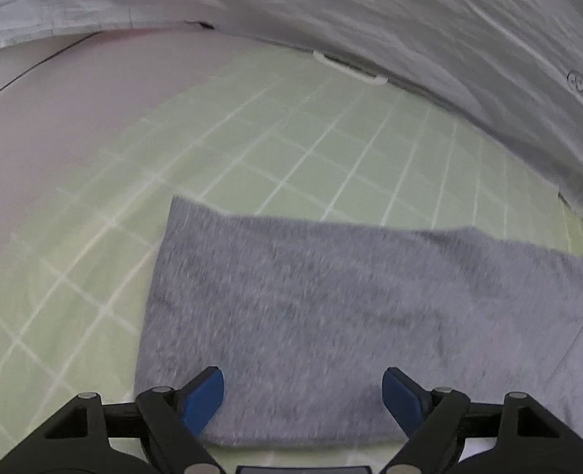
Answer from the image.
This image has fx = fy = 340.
- The spot at (165,275) or the spot at (218,50), farther from camera? Answer in a sentence.
- When the spot at (165,275) and the spot at (218,50) are compared by camera distance, the farther is the spot at (218,50).
- camera to the spot at (340,413) distance pls
Give it in inches. Answer in a sentence.
- Looking through the camera, the spot at (340,413) is about 6.0 inches away.
- In three-dimensional space, how far apart are the spot at (66,64) and the spot at (340,413)? Give it in inches. Answer in a sentence.
- Measured point to point, the spot at (66,64) and the spot at (340,413) are 16.5 inches apart.
- How far back from the lens is the spot at (419,305)? Give it in inches. Answer in a sentence.
- The range from the camera to the spot at (419,305) is 7.9 inches.
